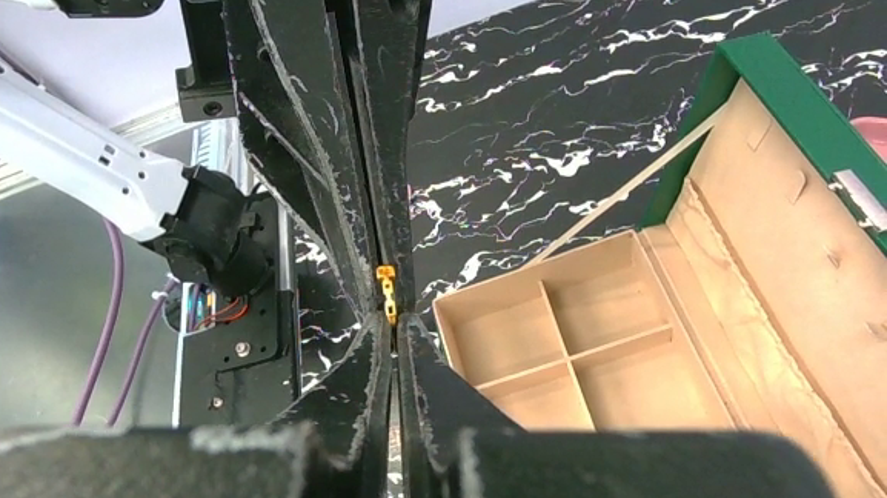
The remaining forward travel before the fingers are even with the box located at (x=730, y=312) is 134 millimetres.
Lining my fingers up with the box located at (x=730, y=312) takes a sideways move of 215 millimetres to the right.
